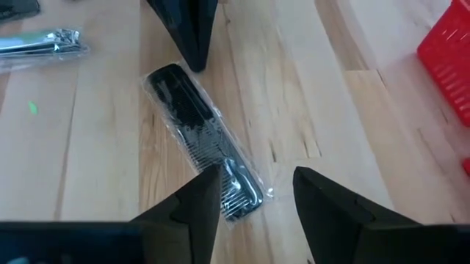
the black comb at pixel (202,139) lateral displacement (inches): left: 1.3
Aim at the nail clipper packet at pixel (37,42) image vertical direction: up
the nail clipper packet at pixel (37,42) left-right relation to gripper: left
